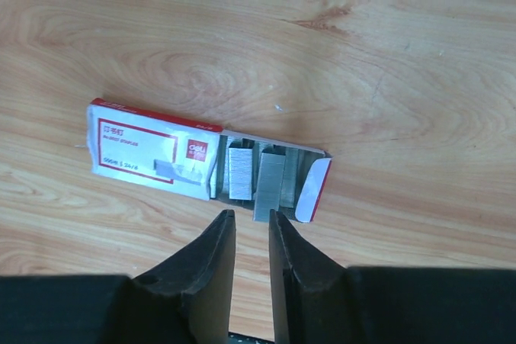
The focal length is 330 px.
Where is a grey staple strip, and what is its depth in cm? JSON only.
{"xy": [272, 160], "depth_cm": 16.2}
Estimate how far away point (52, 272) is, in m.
0.230
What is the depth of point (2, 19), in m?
0.162
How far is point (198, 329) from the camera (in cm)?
7.0
